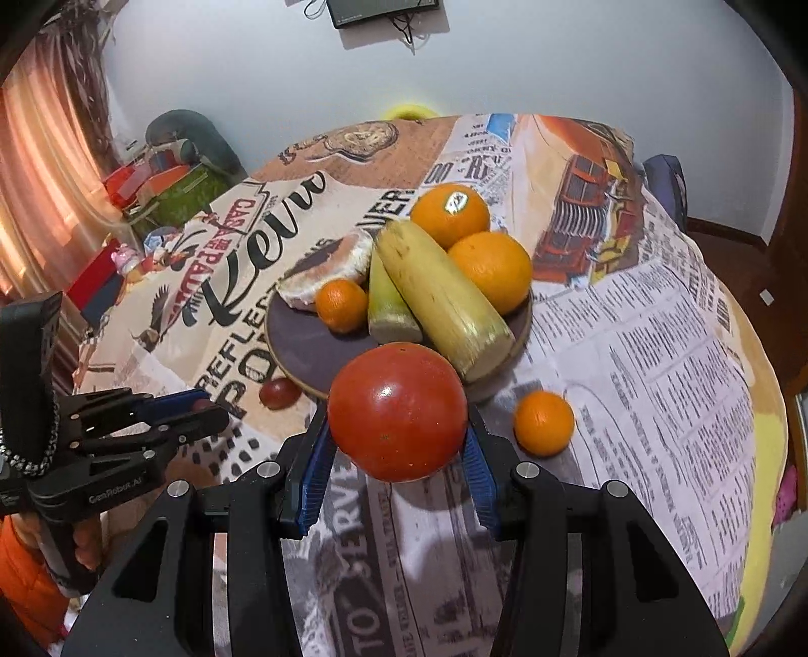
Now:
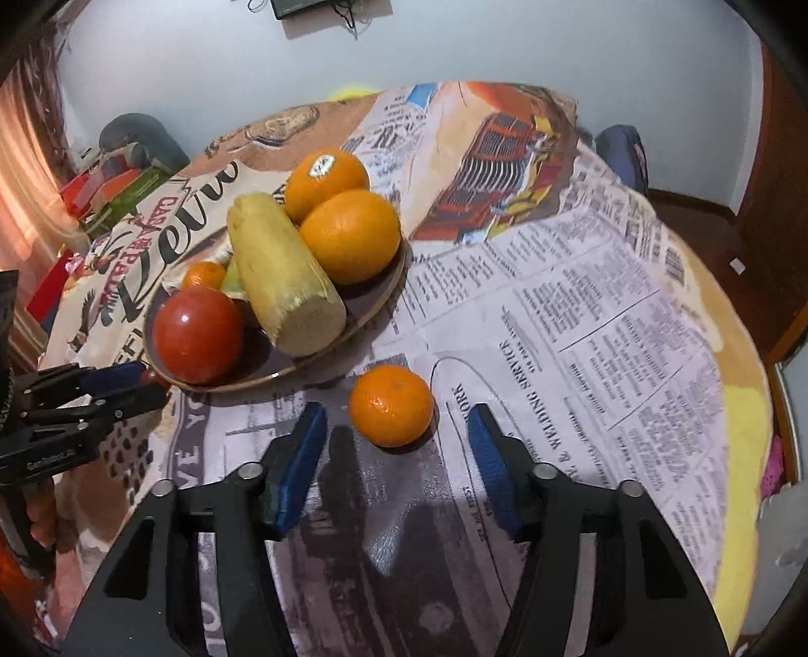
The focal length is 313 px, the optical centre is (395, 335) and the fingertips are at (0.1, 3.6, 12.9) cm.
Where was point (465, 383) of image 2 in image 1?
[589, 405]
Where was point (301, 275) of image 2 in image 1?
[486, 311]
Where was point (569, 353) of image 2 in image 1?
[654, 383]
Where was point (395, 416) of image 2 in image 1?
[555, 430]
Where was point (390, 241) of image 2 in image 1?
[527, 283]
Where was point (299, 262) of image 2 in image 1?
[478, 298]
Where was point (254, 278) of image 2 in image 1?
[439, 310]
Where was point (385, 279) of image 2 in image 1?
[520, 315]
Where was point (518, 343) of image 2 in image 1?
[622, 375]
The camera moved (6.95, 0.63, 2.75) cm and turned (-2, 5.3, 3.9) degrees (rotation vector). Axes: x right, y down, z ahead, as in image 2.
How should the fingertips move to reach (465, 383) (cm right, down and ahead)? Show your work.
Match in image 1: (589, 405)
Lens distortion: too large to triangulate
Estimated depth ≈ 13.8 cm
Right of the camera = (x - centre x) * depth / focal length = (465 - 395) * 13.8 / 313 = 3.1 cm
Down from the camera = (y - centre y) * depth / focal length = (383 - 335) * 13.8 / 313 = 2.1 cm
From the fingertips = (right, down, depth) - fingertips = (3.1, 2.1, 13.8) - (0.1, 3.6, 12.9) = (3.0, -1.5, 0.9) cm
Between the fingers? maybe
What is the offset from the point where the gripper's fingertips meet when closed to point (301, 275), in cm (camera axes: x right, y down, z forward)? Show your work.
Match in image 1: (486, 311)
Lens distortion: small
With the camera's turn undone = (486, 311) rotated by (2, -5.3, -3.9) degrees = (453, 296)
Disparity in x = 453 - 301 = 152 px
Pixels from centre = 453 - 395 = 58 px
Depth = (focal length * move right - pixels from centre * move ahead) / disparity = (313 * 6.95 - 58 * 2.75) / 152 = (2175.35 - 159.5) / 152 = 2015.85 / 152 = 13.3 cm
Right of the camera ≈ -4.2 cm
Down from the camera ≈ -2.7 cm
From the fingertips = (right, down, depth) - fingertips = (-4.2, -2.7, 13.3) - (0.1, 3.6, 12.9) = (-4.3, -6.3, 0.4) cm
Between the fingers? no
